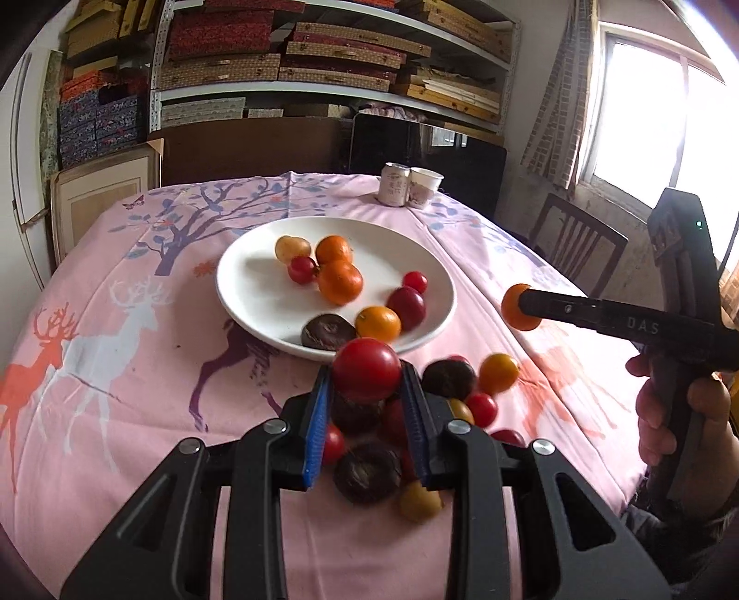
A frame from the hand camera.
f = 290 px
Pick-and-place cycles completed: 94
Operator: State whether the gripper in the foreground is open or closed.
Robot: closed around a red fruit
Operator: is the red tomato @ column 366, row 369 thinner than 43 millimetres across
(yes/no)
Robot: yes
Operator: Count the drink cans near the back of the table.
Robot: one
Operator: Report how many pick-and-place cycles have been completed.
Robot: 94 pick-and-place cycles have been completed.
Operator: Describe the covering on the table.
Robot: a pink tablecloth with deer and trees
